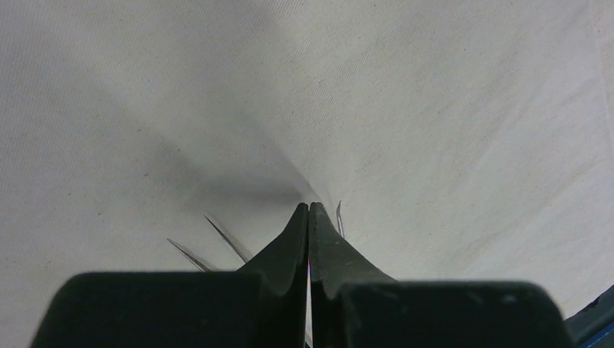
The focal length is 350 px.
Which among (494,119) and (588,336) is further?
(588,336)

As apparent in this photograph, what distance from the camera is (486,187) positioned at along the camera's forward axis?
184mm

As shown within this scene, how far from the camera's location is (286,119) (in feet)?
0.445

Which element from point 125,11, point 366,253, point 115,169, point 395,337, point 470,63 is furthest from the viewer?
point 366,253

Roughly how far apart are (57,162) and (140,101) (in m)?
0.035

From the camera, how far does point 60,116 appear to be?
0.371 feet

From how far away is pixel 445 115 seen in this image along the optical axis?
6.16 inches

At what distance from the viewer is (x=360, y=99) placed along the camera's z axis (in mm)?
141

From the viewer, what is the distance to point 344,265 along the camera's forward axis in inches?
3.25

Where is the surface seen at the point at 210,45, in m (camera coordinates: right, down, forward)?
(-0.032, -0.043, 0.116)

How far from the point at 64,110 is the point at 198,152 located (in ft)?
0.144

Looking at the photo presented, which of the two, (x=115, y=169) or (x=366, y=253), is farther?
(x=366, y=253)

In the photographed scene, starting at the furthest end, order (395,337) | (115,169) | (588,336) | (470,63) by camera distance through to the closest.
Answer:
(588,336), (470,63), (115,169), (395,337)

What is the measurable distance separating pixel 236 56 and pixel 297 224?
2.37 inches

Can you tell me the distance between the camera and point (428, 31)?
13.6 cm

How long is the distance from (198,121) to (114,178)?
3.6cm

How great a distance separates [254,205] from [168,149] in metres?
0.042

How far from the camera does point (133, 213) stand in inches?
5.31

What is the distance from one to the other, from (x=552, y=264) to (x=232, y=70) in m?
0.244

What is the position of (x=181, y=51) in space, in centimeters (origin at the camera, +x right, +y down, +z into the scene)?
(-4.1, -4.0, 11.4)

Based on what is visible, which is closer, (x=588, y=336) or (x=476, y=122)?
(x=476, y=122)

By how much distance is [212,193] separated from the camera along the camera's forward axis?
141 mm

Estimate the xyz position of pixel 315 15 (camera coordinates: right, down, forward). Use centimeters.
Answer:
(0.3, -5.5, 12.1)
